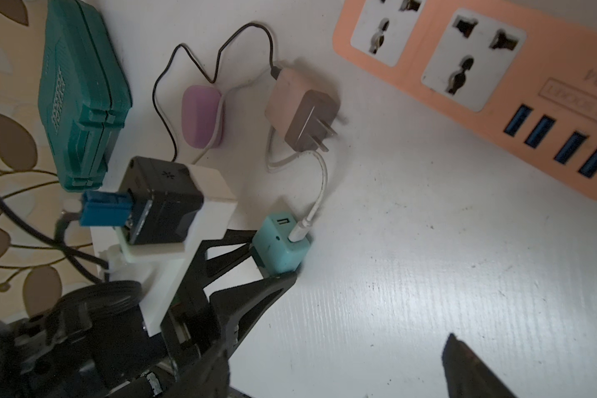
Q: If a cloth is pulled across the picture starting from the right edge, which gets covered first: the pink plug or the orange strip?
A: The orange strip
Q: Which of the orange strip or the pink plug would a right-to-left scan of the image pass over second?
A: The pink plug
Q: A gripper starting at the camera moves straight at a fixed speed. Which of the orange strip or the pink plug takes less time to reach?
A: The orange strip
